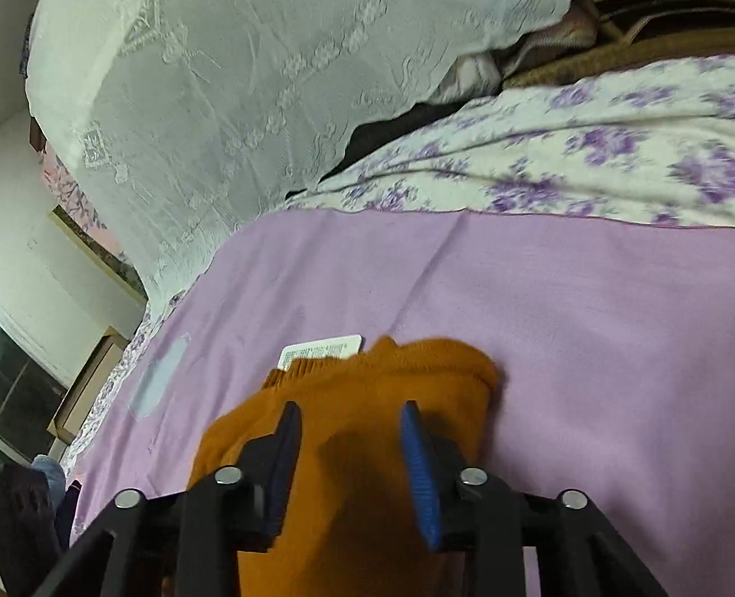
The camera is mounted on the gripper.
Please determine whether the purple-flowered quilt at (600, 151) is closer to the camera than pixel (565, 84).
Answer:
yes
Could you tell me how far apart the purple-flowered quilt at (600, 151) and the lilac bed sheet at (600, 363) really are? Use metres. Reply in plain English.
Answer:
Roughly 0.151 m in a straight line.
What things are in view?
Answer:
An orange-brown garment, a white label, a lilac sheet, a purple-flowered cloth, a pale patterned drape and a black gripper.
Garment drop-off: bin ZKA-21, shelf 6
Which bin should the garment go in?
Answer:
Bin ZKA-21
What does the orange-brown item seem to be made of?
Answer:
Soft knitted fabric
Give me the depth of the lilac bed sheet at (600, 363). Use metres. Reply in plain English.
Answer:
Estimated at 0.114 m.
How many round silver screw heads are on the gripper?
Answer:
There are four round silver screw heads.
